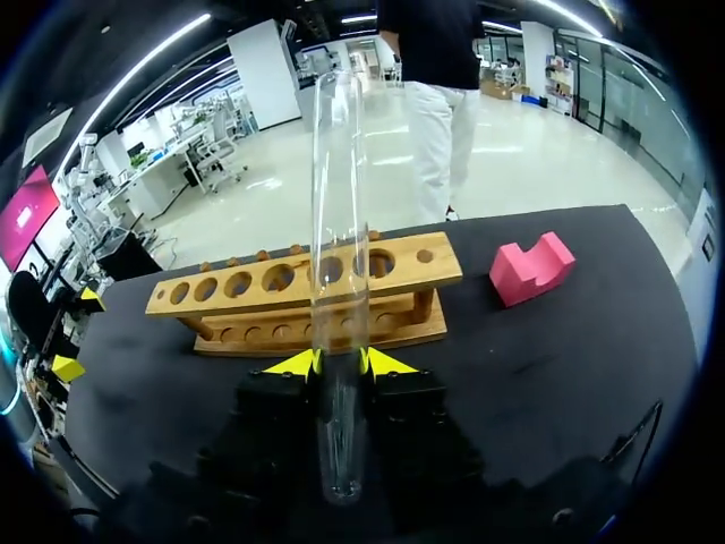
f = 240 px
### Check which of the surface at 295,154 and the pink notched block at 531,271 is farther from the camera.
The surface at 295,154.

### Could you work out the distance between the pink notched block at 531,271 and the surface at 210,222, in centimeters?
Roughly 245 centimeters.

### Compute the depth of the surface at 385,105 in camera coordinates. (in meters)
Roughly 3.61 meters.

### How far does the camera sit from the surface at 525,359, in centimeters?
Roughly 14 centimeters.

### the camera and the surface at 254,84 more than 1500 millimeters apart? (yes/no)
Yes.

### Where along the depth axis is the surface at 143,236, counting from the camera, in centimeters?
Roughly 218 centimeters.

